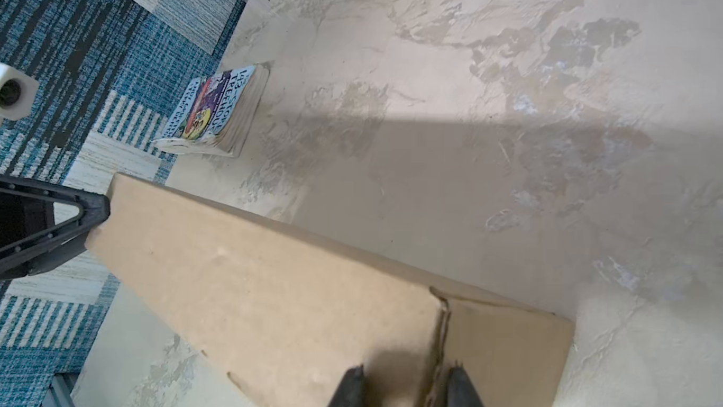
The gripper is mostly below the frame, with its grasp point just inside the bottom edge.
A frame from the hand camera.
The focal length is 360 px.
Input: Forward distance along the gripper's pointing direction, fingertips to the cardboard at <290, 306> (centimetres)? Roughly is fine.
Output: around 3 centimetres
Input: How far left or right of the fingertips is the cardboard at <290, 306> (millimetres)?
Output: left: 38 millimetres
